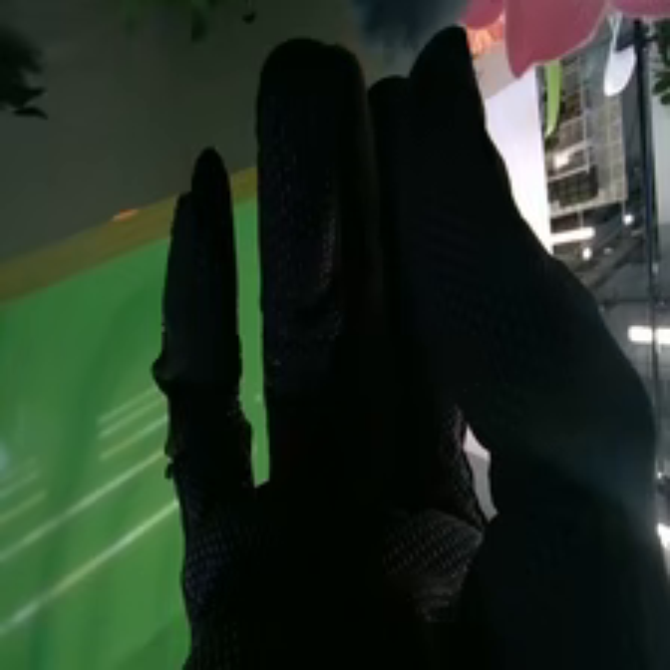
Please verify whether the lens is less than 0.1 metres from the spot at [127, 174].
No
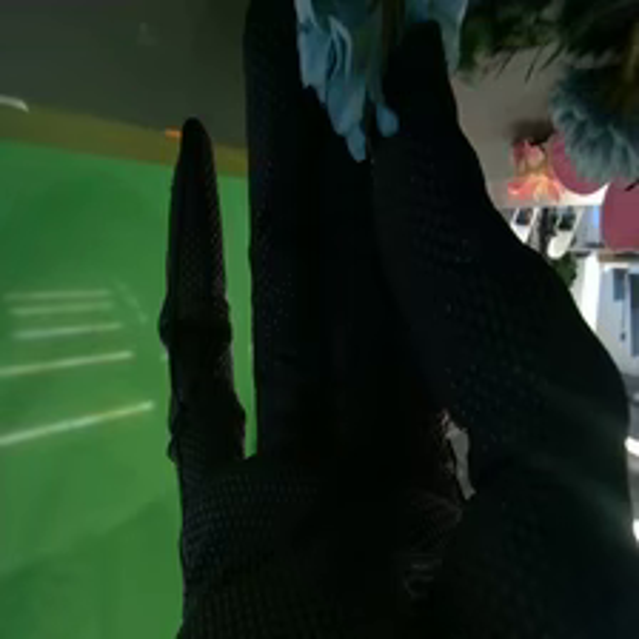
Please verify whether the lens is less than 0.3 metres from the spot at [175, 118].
Yes
